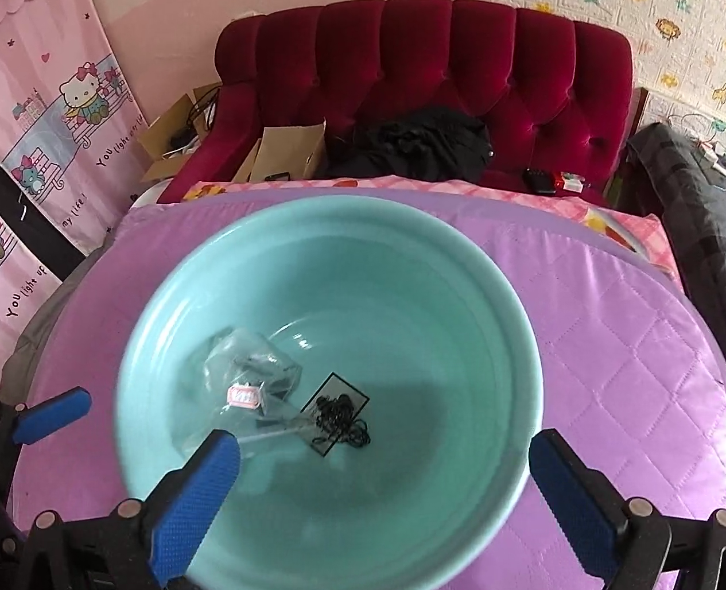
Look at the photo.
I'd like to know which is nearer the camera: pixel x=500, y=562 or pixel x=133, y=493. Pixel x=133, y=493, it seems.
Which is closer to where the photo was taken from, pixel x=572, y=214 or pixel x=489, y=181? Pixel x=572, y=214.
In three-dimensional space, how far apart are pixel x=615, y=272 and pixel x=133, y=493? It comes to 44.3 cm.
